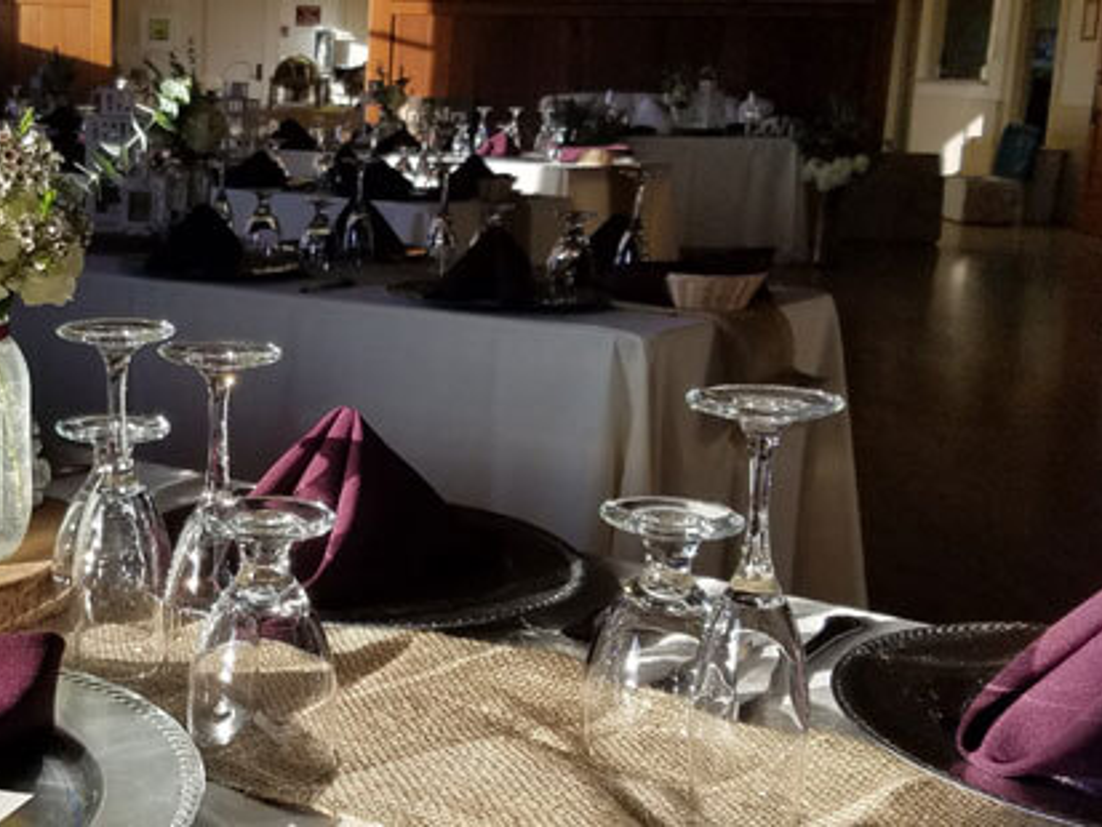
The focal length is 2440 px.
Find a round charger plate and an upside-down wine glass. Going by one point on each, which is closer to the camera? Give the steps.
Round charger plate: pixel (489, 590), depth ≈ 171.2 cm
Upside-down wine glass: pixel (118, 524), depth ≈ 152.0 cm
Depths: 152.0 < 171.2
Closer: upside-down wine glass
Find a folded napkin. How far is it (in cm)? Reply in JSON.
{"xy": [369, 516], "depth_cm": 169.1}
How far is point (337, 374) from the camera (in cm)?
292.1
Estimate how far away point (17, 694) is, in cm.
137.2
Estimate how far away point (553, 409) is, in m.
2.714
